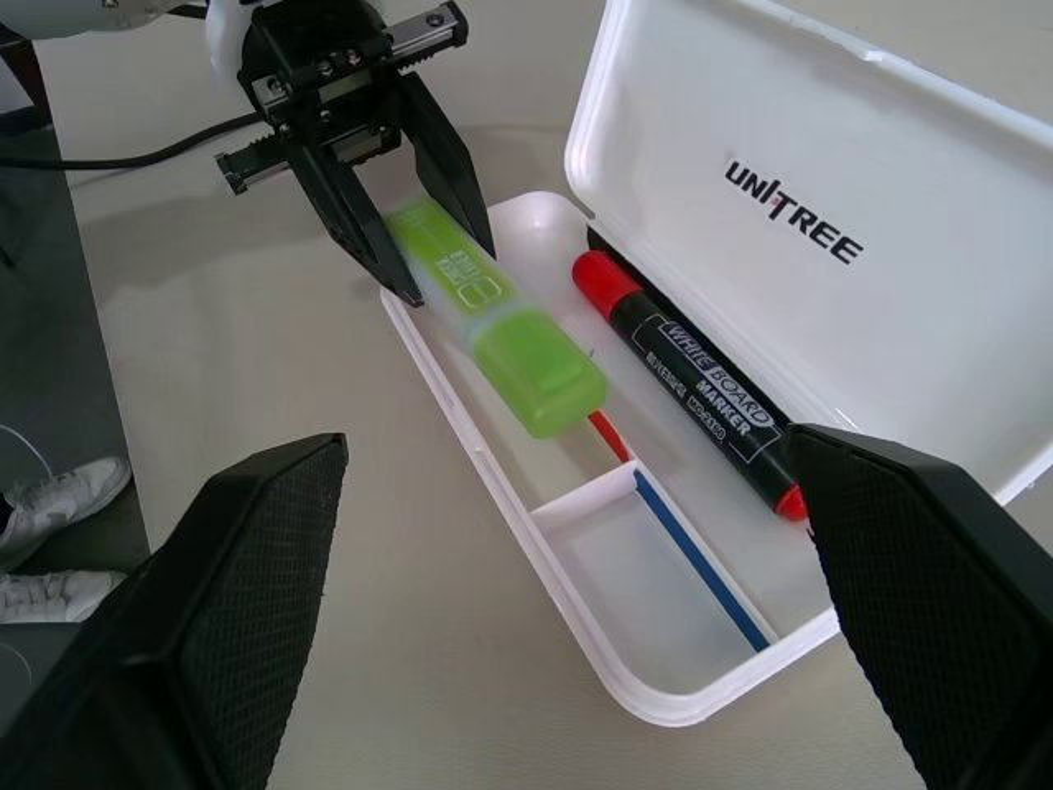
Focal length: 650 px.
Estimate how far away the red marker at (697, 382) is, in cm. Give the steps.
True size ≈ 1.8 cm
Endpoints: (678, 401), (719, 363)
Apparent size = √((719 − 678)² + (401 − 363)²) = 56 px
Distance from the camera = focal length × true size ÷ apparent size = 650 × 1.8 ÷ 56 = 20.9 cm
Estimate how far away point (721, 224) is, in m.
0.217
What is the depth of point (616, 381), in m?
0.236
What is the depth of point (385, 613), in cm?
18.9
